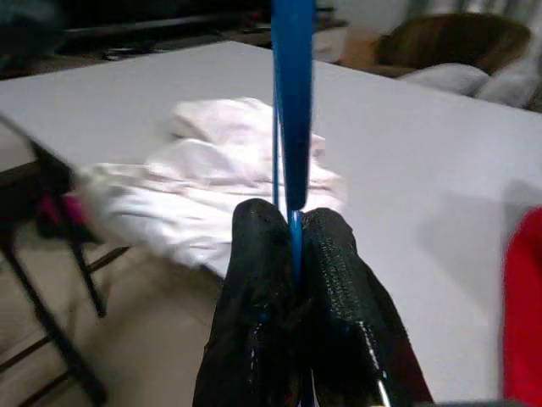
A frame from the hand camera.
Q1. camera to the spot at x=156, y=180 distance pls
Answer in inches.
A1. 13 in

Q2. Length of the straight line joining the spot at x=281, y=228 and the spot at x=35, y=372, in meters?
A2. 1.02 m

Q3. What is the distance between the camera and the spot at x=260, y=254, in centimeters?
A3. 7 cm

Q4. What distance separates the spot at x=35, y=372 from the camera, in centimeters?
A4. 82 cm

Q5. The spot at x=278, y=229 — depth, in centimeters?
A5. 8 cm

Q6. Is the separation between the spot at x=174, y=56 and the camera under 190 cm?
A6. yes

